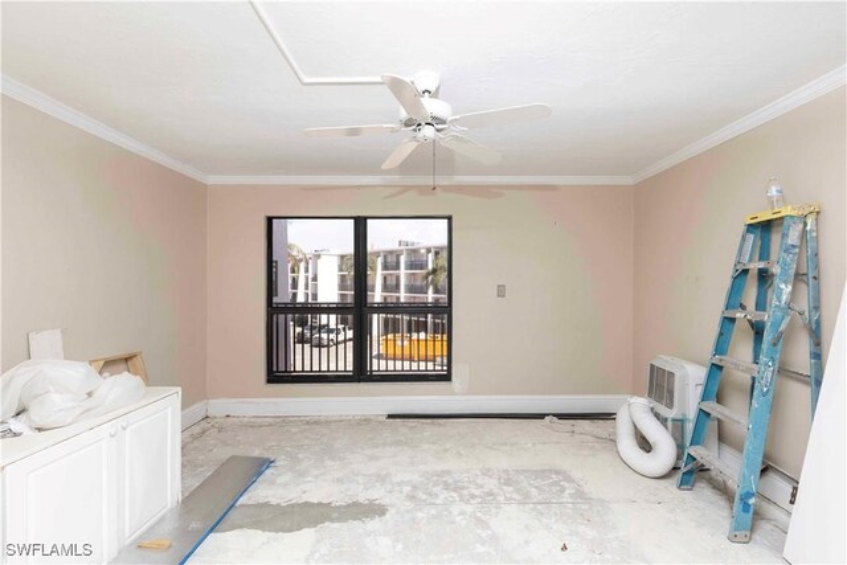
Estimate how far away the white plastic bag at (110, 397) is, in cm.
210.0
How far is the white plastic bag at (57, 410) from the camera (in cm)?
182.4
